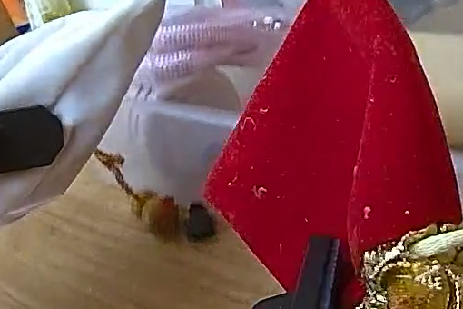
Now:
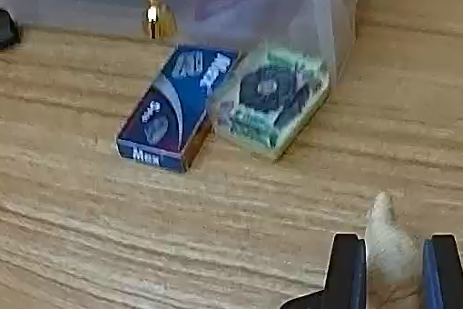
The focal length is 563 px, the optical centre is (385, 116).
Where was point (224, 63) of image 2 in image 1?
hidden
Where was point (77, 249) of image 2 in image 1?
out of view
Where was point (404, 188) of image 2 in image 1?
out of view
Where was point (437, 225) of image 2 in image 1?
out of view
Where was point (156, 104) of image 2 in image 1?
out of view
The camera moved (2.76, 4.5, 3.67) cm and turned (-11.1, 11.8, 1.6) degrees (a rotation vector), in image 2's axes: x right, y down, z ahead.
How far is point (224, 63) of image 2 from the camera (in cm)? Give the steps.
Match in image 1: hidden, so can't triangulate
Estimated depth ~ 19.0 cm
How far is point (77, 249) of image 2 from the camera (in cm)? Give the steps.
Match in image 1: out of view, so can't triangulate
Estimated depth ~ 14.8 cm
